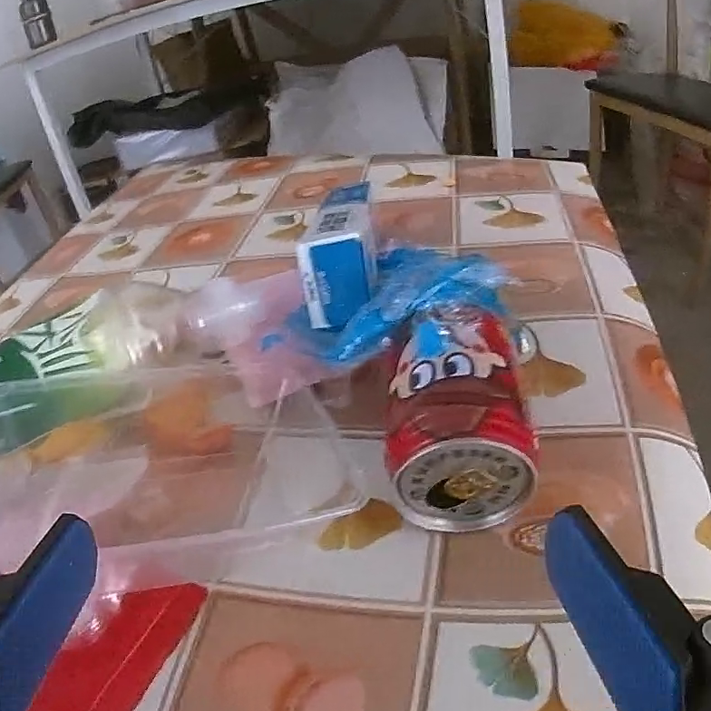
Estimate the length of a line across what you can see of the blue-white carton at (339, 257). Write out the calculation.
True size ≈ 4.0 cm
Edge pixels: (297, 261), (375, 254)
Apparent size = √((375 - 297)² + (261 - 254)²) = 78 px
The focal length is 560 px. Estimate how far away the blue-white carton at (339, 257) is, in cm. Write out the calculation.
Depth = focal length × true size / apparent size = 560 × 4.0 / 78 = 28.7 cm
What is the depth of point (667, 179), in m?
1.270
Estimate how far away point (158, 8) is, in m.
0.959
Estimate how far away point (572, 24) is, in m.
1.619
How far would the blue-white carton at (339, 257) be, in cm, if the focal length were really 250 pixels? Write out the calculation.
Depth = focal length × true size / apparent size = 250 × 4.0 / 78 = 12.8 cm
